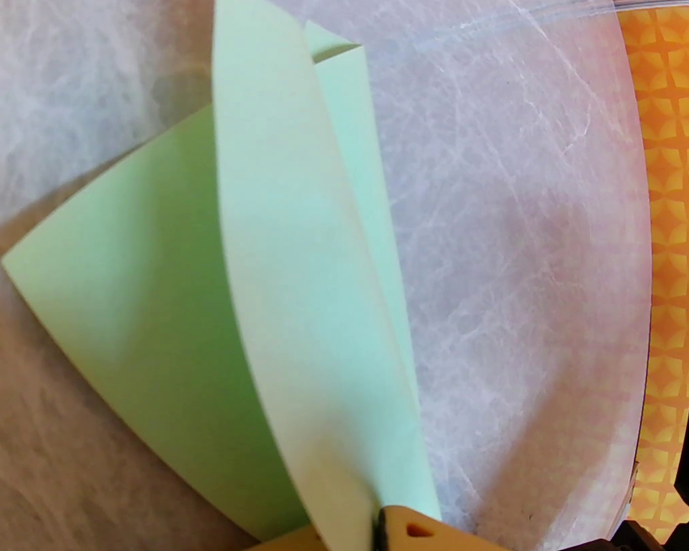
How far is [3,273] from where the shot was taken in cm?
4.8

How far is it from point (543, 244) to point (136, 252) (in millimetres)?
156

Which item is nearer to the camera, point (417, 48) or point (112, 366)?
point (112, 366)

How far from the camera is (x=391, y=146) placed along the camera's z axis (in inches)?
4.12

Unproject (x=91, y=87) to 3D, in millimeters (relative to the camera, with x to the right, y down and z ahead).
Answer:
(-38, -29, 55)

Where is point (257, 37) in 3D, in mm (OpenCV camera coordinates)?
(-17, -46, 78)

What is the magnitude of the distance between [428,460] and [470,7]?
0.493 feet

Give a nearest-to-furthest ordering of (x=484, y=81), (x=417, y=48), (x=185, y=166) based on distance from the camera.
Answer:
(x=185, y=166) → (x=417, y=48) → (x=484, y=81)

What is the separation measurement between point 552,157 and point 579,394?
13.3 cm

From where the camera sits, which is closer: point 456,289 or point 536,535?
point 456,289

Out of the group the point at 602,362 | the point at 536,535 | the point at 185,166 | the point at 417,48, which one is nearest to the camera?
the point at 185,166

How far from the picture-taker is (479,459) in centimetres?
14.0

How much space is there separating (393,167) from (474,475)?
105mm

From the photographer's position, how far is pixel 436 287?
0.387ft

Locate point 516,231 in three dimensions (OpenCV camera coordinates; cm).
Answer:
(6.2, -1.6, 15.4)

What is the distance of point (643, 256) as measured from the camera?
39.9 centimetres

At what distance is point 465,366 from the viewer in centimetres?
13.0

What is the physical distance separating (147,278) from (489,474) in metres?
0.135

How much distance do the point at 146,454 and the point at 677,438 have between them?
2.348 feet

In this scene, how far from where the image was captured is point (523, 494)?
0.574 ft

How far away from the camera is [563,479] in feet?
0.723

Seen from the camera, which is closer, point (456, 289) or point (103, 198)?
point (103, 198)

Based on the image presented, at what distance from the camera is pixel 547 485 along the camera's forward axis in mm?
200
